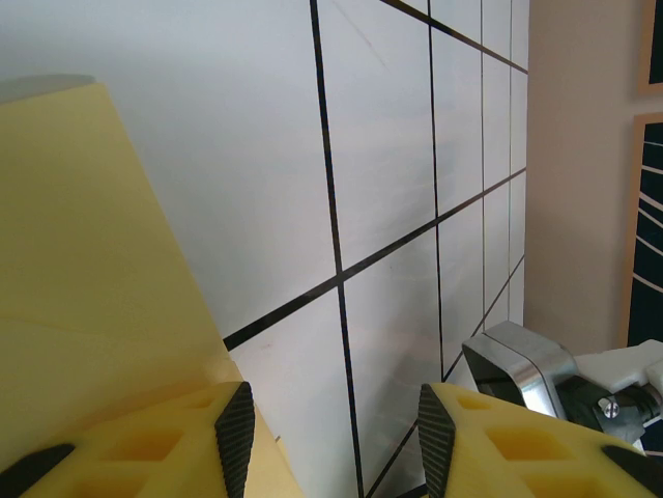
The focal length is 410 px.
Distance from camera to the spot at (554, 263) minus distance to the spot at (410, 354): what is it? A rough figure will do.
About 32cm
Say how far the spot at (130, 166) is from the spot at (106, 412). A rough figure will do.
About 5cm
Distance, the spot at (554, 263) to the spot at (410, 354)? A rough figure will do.
About 40cm
What's the z-distance of the spot at (98, 170) from the camera? A rough figure will do.
About 7cm
